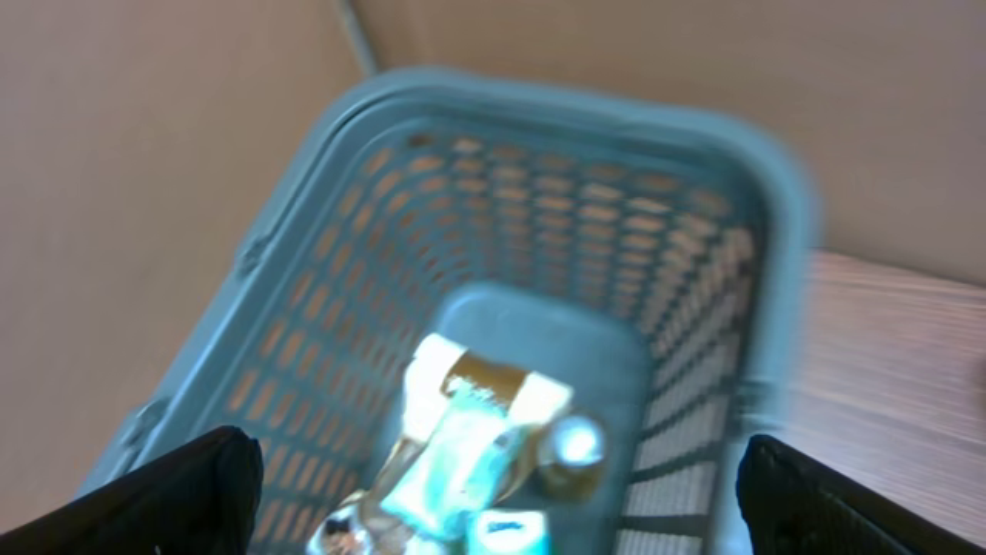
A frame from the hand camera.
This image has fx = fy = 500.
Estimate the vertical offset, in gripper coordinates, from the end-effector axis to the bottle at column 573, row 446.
15.1 centimetres down
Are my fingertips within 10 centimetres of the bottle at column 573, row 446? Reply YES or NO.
NO
